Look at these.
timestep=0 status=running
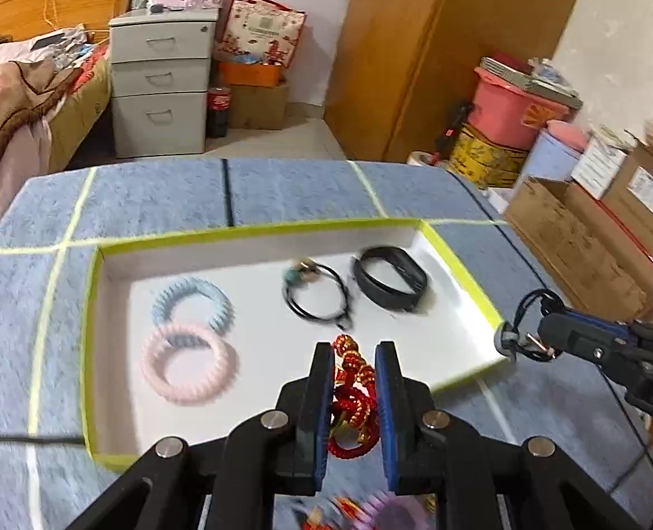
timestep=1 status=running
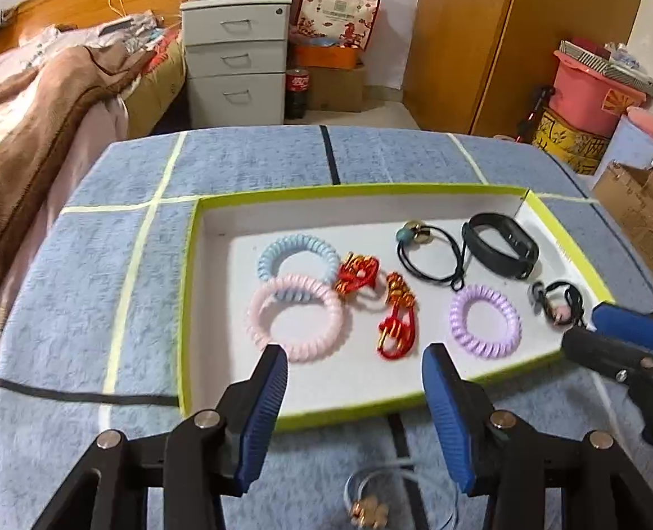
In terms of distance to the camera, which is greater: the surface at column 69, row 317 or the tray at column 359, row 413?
Farther: the surface at column 69, row 317

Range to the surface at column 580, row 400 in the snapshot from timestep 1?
About 17.0 cm.

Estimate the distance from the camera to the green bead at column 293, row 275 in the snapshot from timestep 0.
About 25.6 cm from the camera.

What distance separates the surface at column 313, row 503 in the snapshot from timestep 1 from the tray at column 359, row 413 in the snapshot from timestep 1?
Just about 5.1 cm.

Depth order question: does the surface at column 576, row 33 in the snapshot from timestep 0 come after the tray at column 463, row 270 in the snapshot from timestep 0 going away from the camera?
Yes

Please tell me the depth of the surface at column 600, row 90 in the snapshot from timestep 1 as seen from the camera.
About 67.0 cm.

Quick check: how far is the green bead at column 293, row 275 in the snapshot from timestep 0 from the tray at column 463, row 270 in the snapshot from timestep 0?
My estimate is 13.8 cm.

